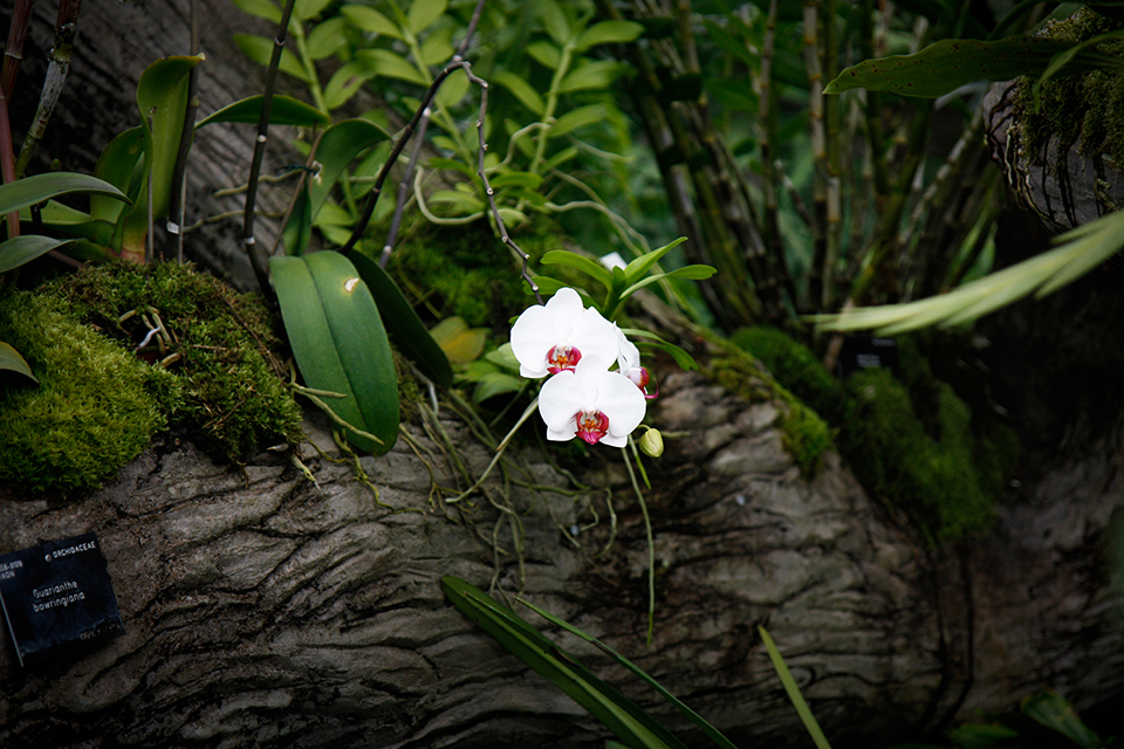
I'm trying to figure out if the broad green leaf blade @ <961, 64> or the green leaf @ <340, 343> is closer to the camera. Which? The broad green leaf blade.
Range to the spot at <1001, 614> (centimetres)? 97.7 centimeters.
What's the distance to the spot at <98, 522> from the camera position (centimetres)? 56.7 centimeters.
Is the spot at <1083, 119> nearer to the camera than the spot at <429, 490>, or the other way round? The spot at <1083, 119>.
